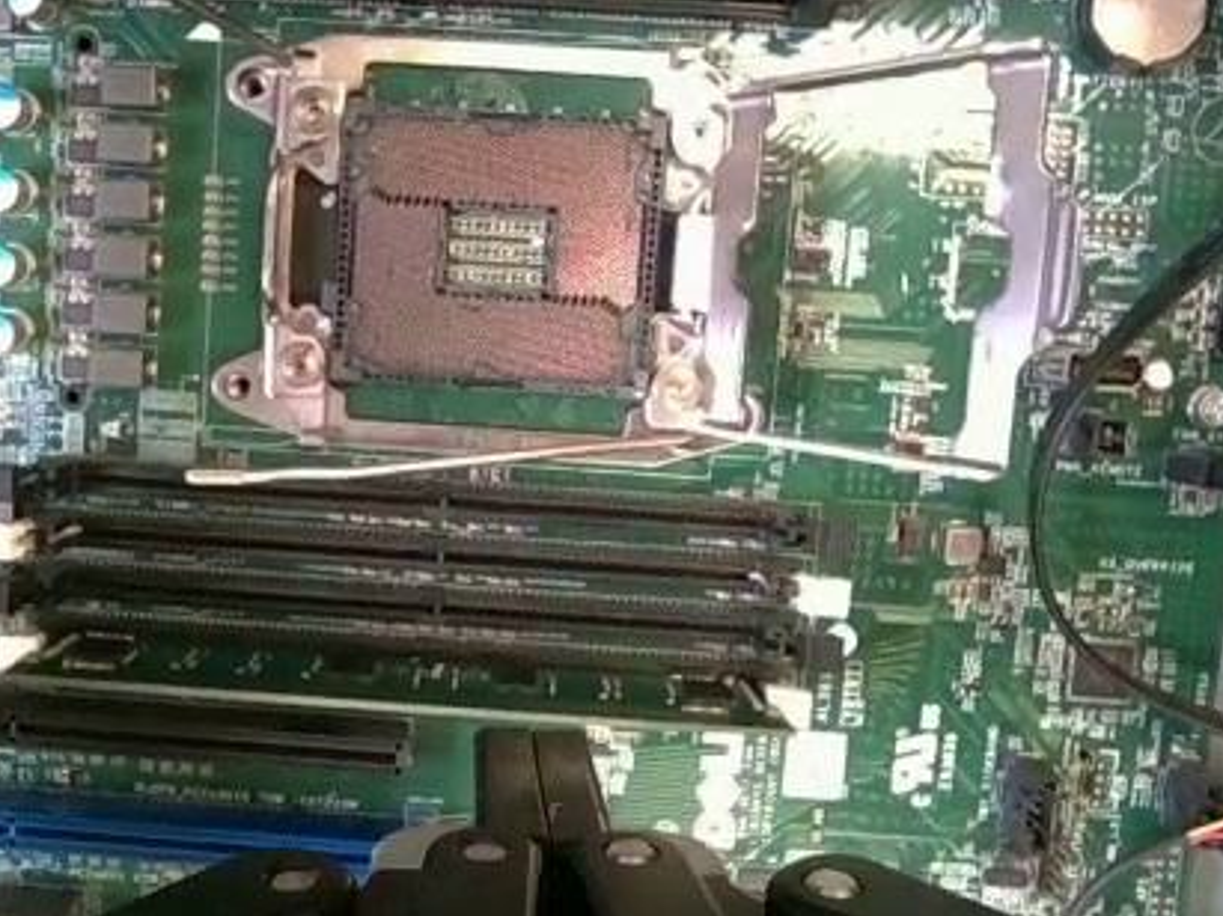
The breadth of the empty CPU socket is about 5.7cm.
